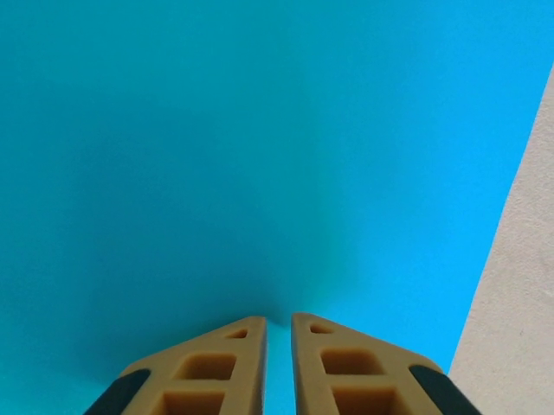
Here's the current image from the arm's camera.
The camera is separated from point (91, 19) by 6.6 cm.
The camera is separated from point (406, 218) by 10.5 cm.
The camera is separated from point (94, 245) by 7.5 cm.
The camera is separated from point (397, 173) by 10.1 cm.
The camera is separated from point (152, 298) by 8.2 cm.
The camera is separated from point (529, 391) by 15.4 cm.
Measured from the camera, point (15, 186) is 6.8 cm away.
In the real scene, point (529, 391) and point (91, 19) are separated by 21.6 cm, point to point.
